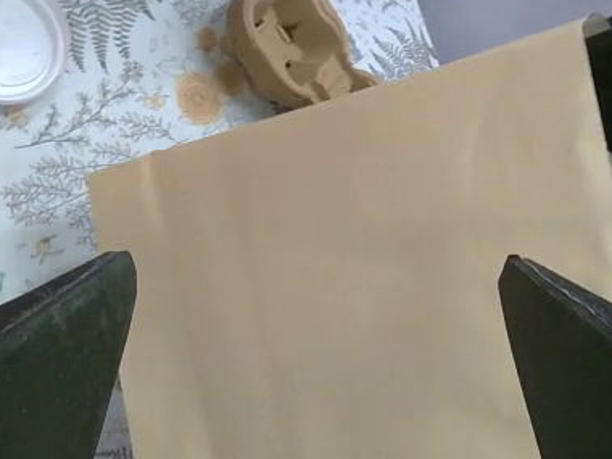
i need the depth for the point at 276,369 Approx. 28.4 cm
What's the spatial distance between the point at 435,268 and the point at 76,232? Approx. 29.7 cm
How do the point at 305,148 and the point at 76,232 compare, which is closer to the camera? The point at 305,148
